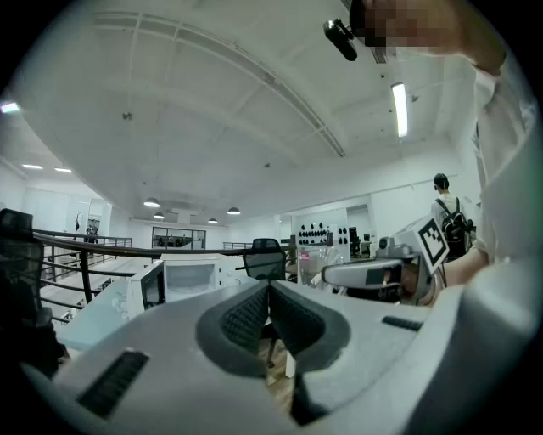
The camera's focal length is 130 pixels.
- Please compare pixel (344, 189) and pixel (167, 123) and say which is nearer to the camera. Format: JSON
- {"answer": "pixel (167, 123)"}
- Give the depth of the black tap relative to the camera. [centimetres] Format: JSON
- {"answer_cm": null}
- Give the pixel coordinates of a microwave. Format: JSON
- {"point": [188, 277]}
